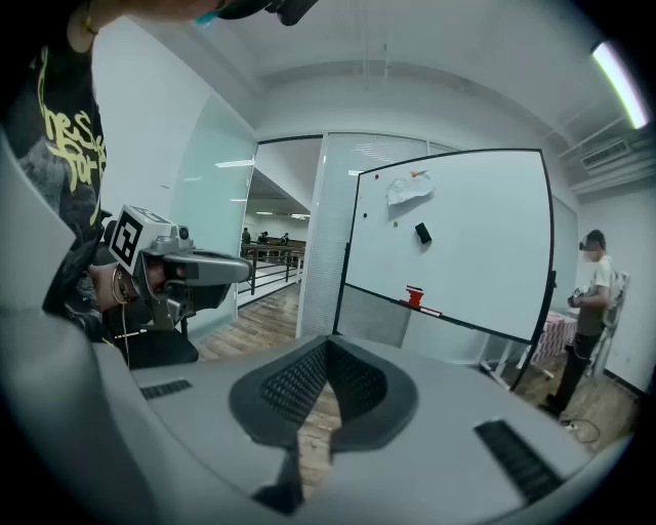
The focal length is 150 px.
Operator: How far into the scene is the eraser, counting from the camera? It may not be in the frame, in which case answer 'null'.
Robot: 27.0 inches
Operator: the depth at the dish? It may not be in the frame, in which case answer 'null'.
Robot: null
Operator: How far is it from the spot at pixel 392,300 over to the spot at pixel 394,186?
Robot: 26.7 inches
